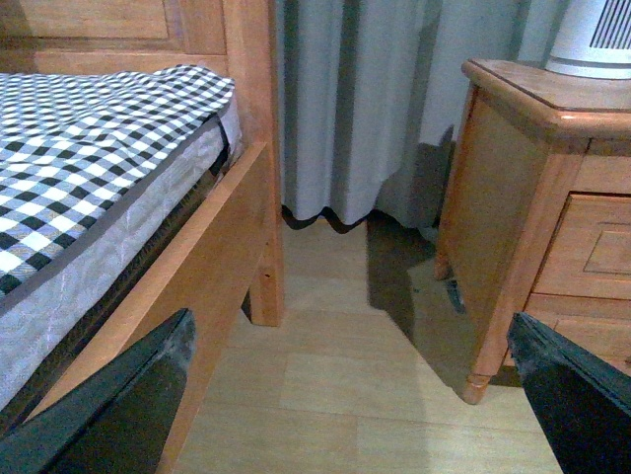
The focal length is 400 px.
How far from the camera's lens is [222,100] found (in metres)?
0.458

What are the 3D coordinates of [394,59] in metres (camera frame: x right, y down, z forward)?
(0.181, -0.415, 0.890)

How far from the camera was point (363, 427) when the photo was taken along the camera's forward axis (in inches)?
24.34

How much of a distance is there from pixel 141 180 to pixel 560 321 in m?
0.555

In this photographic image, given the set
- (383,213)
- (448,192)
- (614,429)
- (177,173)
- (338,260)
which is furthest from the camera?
(383,213)

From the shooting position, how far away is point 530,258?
1.588 ft

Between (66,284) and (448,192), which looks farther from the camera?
(448,192)

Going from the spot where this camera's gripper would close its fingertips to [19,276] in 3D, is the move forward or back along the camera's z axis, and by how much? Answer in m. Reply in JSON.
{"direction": "forward", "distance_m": 0.093}

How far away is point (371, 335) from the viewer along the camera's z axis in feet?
2.566

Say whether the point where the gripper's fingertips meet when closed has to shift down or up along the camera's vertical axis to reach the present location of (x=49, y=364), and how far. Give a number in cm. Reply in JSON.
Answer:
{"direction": "down", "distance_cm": 4.8}

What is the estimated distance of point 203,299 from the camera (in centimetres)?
35.4

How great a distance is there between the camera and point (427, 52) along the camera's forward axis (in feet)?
2.852

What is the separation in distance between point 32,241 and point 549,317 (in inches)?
23.21

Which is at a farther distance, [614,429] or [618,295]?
[618,295]

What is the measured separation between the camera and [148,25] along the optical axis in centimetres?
54.1

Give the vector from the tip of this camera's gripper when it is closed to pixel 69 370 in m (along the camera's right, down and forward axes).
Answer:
(-0.147, 0.051, 0.118)

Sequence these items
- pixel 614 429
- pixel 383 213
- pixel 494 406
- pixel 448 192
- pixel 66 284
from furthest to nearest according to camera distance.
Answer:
pixel 383 213
pixel 448 192
pixel 494 406
pixel 66 284
pixel 614 429

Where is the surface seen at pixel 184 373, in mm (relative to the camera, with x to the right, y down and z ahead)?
(-32, 32, 96)

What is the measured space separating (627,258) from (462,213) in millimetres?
282

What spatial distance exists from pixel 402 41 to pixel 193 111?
64.6cm

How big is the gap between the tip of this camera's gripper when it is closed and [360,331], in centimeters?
71.3

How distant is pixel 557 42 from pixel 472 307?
426 mm

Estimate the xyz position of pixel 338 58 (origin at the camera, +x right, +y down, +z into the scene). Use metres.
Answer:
(0.053, -0.417, 0.891)

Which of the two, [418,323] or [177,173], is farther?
[418,323]

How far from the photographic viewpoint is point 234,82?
0.507m

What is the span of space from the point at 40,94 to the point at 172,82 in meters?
0.149

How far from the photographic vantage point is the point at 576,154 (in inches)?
16.36
